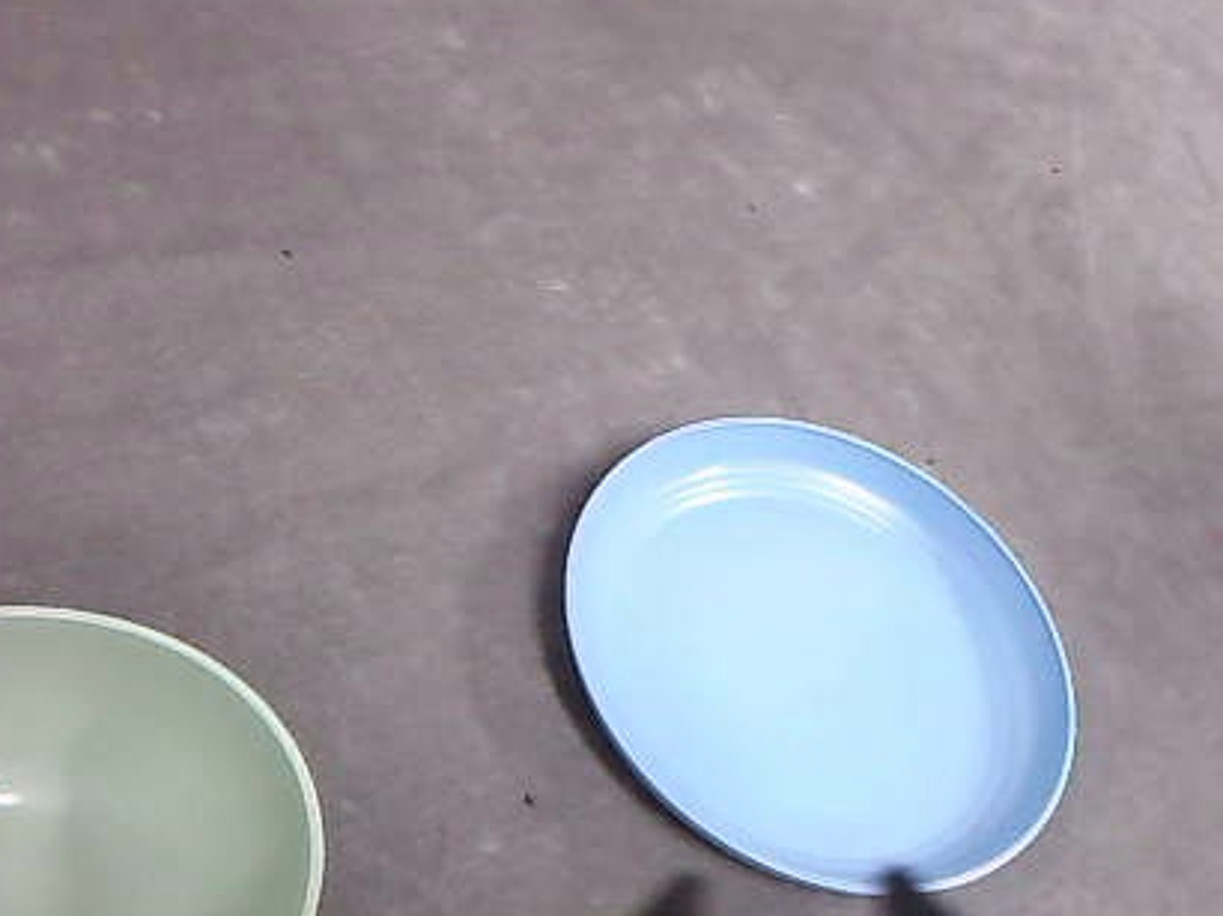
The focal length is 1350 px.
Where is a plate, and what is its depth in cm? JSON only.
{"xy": [815, 648], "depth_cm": 50.5}
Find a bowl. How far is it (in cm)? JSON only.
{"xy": [37, 881], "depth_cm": 36.4}
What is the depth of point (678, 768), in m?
0.450
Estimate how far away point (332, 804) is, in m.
0.409
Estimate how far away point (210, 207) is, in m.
0.520
